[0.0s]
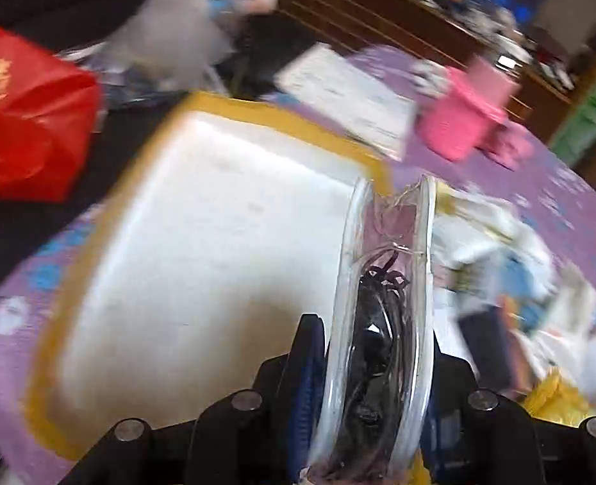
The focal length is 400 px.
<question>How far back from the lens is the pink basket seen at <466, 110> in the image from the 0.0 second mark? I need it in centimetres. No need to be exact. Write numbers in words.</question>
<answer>Forty-four centimetres</answer>
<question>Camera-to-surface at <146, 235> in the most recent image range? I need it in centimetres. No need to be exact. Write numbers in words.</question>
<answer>Twenty-four centimetres</answer>
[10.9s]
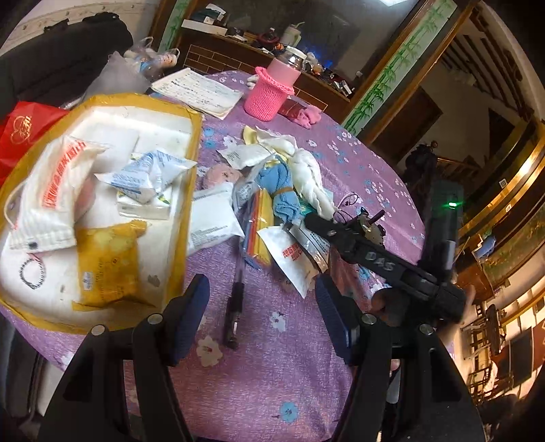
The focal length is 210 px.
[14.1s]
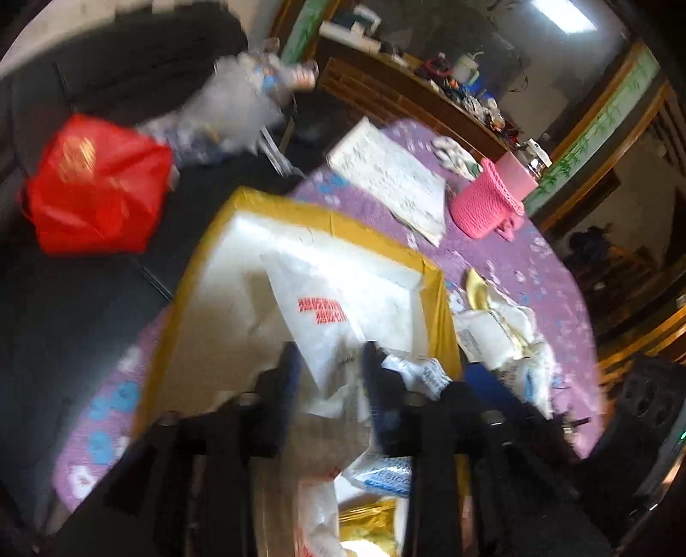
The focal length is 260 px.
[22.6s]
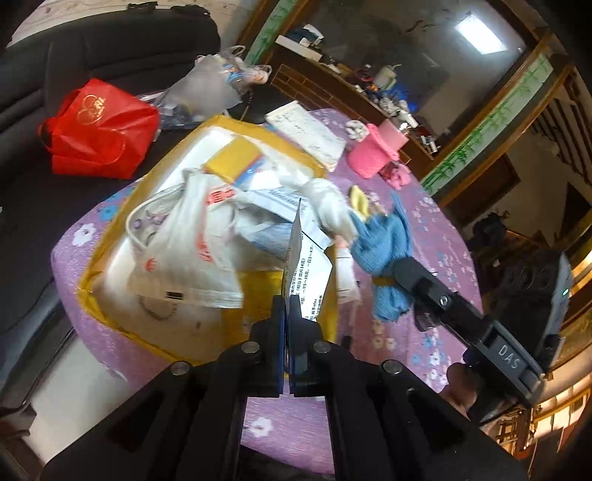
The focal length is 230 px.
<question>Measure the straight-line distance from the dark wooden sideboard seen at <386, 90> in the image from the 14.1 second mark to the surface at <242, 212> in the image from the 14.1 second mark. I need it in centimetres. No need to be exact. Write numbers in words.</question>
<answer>One hundred seven centimetres</answer>
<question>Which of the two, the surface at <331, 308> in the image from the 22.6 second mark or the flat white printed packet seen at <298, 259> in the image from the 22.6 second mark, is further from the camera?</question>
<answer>The surface at <331, 308> in the image from the 22.6 second mark</answer>
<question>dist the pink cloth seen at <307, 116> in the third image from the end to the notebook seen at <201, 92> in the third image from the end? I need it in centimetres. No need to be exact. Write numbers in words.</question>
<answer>Thirty centimetres</answer>
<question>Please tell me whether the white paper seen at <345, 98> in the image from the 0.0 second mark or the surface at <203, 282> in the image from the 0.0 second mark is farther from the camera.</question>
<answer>The white paper seen at <345, 98> in the image from the 0.0 second mark</answer>
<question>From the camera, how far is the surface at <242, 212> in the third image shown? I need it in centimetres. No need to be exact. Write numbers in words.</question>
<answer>Eighteen centimetres</answer>
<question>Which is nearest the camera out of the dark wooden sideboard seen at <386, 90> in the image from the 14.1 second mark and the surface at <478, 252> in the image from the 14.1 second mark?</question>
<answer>The surface at <478, 252> in the image from the 14.1 second mark</answer>
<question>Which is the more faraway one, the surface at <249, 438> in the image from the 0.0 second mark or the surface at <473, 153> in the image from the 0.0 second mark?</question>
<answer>The surface at <473, 153> in the image from the 0.0 second mark</answer>
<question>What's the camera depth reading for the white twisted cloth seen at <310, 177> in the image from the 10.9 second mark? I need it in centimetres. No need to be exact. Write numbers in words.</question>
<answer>Twenty-six centimetres</answer>
